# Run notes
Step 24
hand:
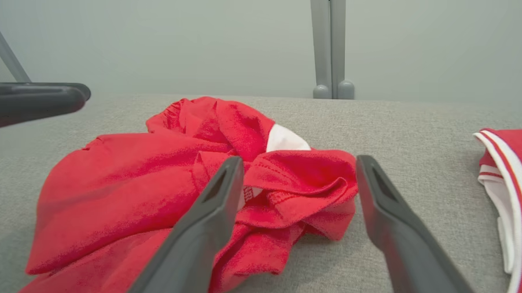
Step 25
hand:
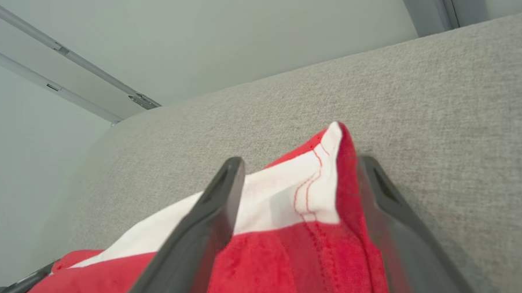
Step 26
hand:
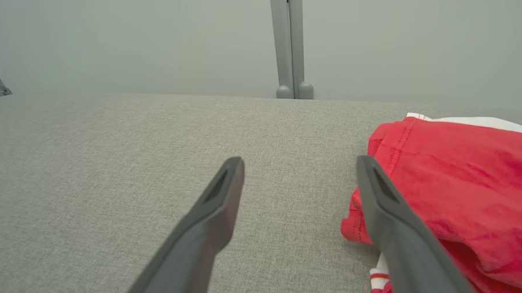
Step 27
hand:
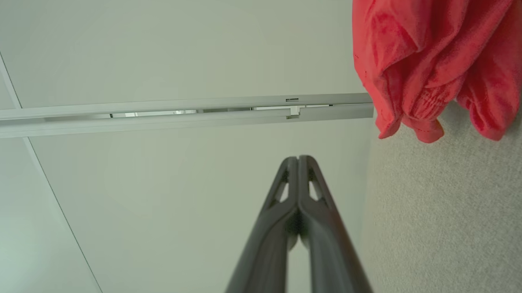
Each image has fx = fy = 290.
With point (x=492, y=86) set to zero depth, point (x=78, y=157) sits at 72 centimetres.
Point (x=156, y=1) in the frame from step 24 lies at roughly 66 centimetres from the camera.
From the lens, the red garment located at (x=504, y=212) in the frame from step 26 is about 14 centimetres away.
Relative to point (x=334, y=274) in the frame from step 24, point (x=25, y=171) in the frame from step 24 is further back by 15 centimetres.
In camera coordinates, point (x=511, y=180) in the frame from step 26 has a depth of 17 centimetres.
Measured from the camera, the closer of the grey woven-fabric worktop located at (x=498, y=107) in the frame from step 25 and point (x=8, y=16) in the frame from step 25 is the grey woven-fabric worktop located at (x=498, y=107) in the frame from step 25.
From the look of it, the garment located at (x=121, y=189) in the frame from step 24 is 19 centimetres from the camera.
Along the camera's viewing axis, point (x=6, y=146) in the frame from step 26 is 40 centimetres out.
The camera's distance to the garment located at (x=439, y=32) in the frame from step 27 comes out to 12 centimetres.
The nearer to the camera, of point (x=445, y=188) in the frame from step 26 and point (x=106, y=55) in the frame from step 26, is point (x=445, y=188) in the frame from step 26.
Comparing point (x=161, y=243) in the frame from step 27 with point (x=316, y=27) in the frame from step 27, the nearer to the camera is point (x=316, y=27) in the frame from step 27.
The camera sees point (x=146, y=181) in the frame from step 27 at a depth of 87 centimetres.
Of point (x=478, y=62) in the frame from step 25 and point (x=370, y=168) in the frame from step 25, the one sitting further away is point (x=478, y=62) in the frame from step 25.
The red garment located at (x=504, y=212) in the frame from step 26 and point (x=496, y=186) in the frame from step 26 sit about 4 centimetres from each other.
